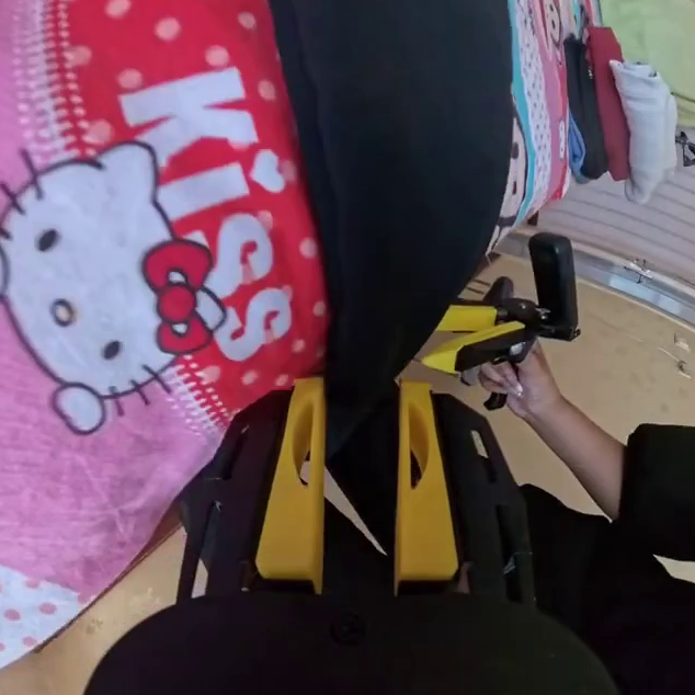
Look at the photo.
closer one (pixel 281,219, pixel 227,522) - pixel 227,522
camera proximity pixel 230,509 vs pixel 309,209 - pixel 230,509
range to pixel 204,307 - 0.092 m
